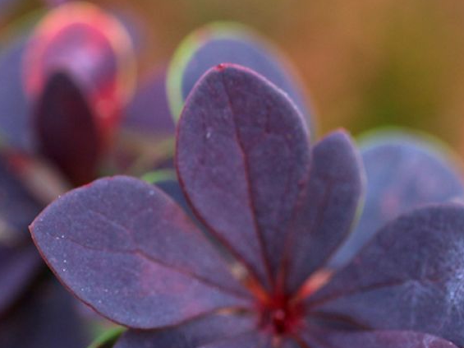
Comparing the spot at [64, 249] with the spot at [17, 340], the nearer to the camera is the spot at [64, 249].
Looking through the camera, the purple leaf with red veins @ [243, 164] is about one hundred twenty-two millimetres away.
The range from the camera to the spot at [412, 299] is one hundred twenty millimetres.
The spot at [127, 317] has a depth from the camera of one hundred thirteen millimetres.
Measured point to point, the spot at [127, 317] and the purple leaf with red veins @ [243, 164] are nineteen millimetres apart.
